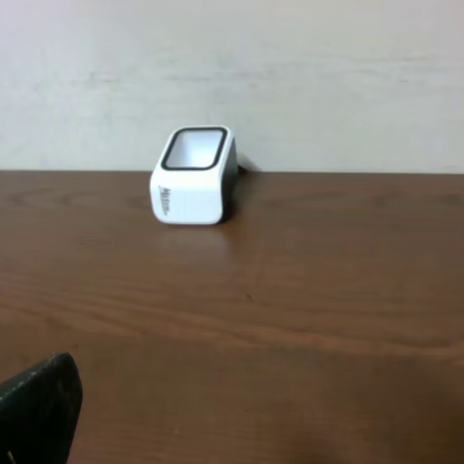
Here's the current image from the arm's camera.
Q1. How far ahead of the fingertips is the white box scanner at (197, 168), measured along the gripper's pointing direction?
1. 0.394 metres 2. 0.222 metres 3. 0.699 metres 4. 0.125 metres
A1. 1

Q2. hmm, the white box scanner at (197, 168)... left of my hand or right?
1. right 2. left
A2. 2

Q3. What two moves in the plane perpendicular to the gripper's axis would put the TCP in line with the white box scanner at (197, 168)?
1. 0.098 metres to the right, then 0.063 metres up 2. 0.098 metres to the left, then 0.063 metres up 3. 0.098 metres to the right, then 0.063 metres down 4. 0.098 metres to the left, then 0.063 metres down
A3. 4

